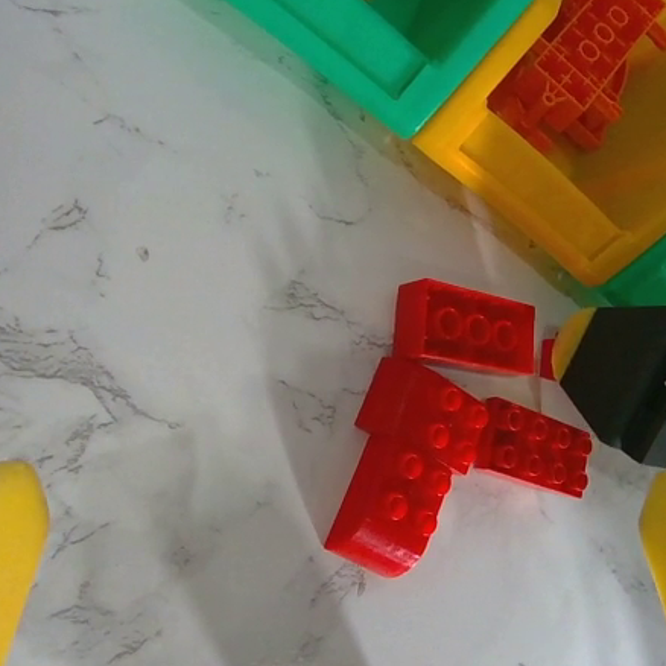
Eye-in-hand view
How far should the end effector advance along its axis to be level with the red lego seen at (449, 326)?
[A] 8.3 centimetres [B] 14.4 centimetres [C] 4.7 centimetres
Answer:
B
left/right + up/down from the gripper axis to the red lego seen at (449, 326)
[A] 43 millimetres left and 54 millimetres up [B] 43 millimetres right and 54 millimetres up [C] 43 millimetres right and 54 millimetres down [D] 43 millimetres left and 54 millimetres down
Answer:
C
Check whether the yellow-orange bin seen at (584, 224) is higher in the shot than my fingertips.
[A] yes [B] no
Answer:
A
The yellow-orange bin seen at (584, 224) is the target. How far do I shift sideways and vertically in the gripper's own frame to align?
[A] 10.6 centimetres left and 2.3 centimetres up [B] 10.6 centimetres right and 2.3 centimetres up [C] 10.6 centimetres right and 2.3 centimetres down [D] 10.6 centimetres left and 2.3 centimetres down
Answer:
C
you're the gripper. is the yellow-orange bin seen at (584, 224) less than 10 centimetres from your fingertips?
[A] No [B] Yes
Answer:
A
